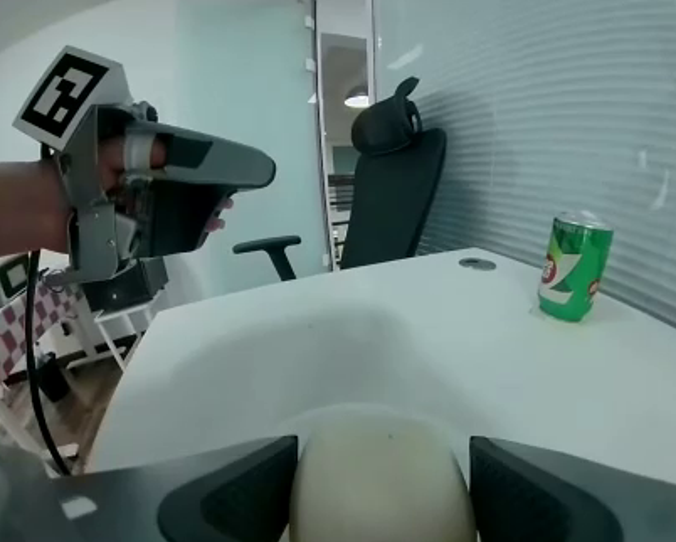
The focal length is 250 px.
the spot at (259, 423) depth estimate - 15.1 centimetres
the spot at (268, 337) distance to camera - 25.1 centimetres
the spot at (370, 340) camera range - 22.4 centimetres
